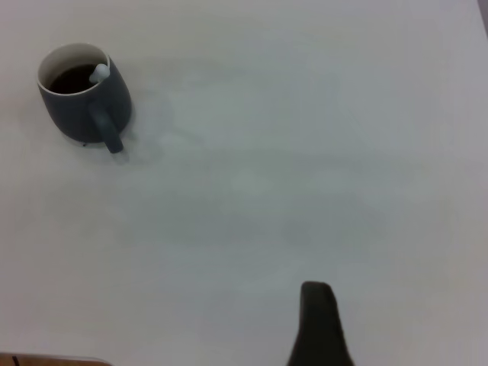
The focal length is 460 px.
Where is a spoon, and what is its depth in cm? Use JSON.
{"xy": [100, 73], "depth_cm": 50.5}
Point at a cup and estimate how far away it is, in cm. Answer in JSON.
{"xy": [79, 100], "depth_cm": 49.9}
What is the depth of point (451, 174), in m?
0.540
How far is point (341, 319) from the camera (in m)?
0.457
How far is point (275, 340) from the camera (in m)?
0.447
